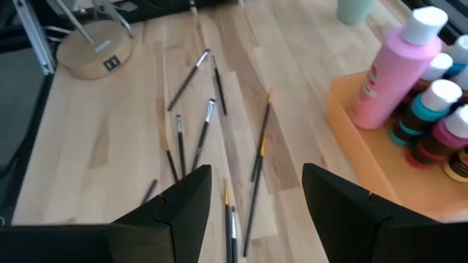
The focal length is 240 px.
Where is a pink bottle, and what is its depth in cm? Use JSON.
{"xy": [412, 46], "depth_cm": 22.3}
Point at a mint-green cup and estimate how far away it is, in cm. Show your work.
Location: (352, 18)
Opposite edges: (337, 12), (369, 12)
Apparent size = 369 - 337 = 32 px
Real size ≈ 5.6 cm
Distance = focal length · real size / apparent size = 240 · 5.6 / 32 = 42.0 cm
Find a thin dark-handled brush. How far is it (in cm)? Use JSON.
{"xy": [262, 148], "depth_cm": 34.0}
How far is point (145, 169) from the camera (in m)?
0.348
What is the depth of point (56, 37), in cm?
50.2
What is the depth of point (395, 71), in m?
0.241
